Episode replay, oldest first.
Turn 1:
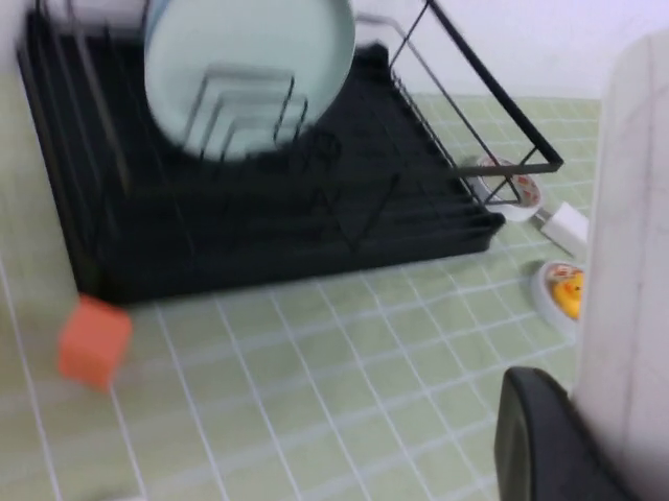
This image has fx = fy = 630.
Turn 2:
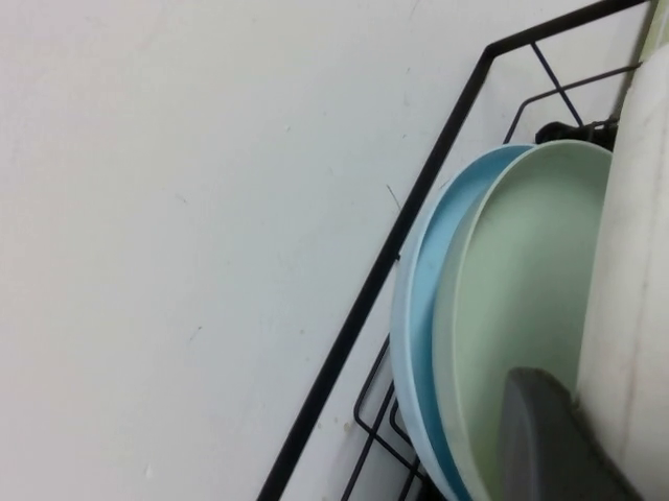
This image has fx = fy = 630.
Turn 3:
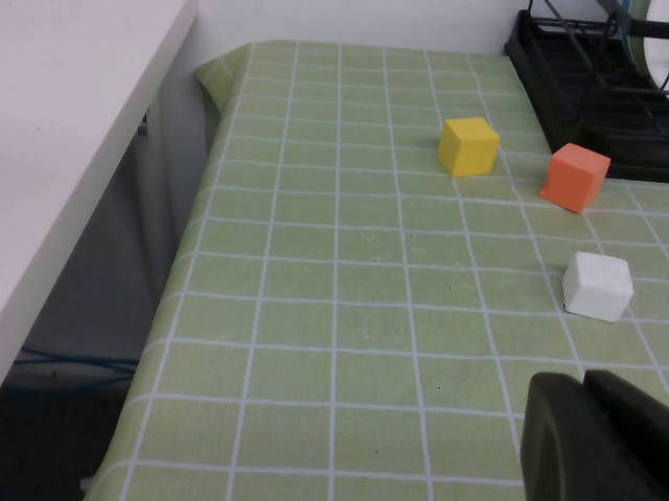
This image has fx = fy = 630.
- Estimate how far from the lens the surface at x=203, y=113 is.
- 0.879 metres
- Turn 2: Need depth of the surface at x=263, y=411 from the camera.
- 0.389 metres
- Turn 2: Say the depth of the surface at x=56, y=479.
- 0.319 metres
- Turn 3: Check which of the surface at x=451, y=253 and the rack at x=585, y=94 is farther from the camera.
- the rack at x=585, y=94
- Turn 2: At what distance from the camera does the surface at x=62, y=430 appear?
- 0.323 metres
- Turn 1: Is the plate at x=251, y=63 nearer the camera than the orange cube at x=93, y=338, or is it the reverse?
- the orange cube
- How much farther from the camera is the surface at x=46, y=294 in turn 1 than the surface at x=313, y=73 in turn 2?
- 0.111 metres
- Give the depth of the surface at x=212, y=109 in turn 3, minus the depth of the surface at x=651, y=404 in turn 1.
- 0.767 metres
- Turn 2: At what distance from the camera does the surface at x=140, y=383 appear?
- 0.347 metres
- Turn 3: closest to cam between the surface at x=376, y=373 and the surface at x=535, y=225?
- the surface at x=376, y=373
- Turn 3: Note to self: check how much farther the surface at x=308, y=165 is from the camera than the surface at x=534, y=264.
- 0.097 metres
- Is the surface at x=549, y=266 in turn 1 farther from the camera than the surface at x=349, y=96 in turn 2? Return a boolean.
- true
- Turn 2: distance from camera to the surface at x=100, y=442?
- 0.334 metres
